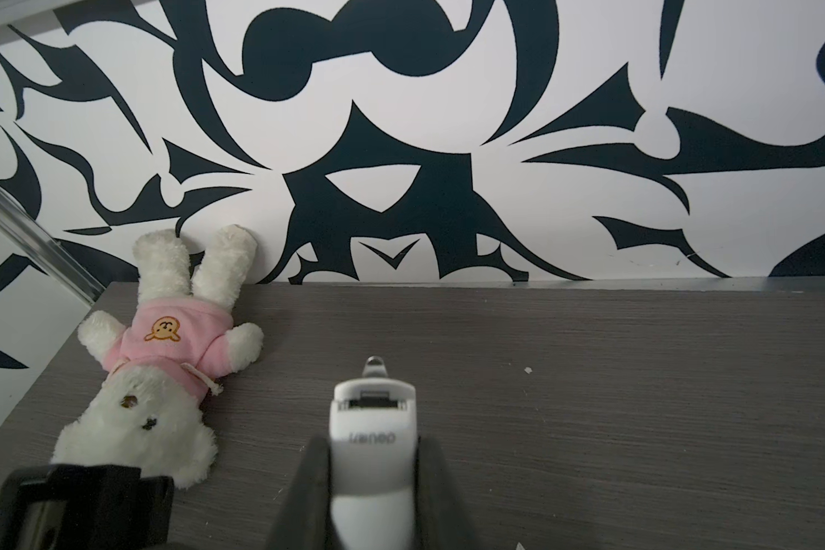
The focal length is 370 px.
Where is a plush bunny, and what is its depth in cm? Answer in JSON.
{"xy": [164, 359], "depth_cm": 42.6}
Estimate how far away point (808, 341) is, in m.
0.370
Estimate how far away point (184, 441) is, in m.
0.402
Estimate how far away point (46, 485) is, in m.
0.121
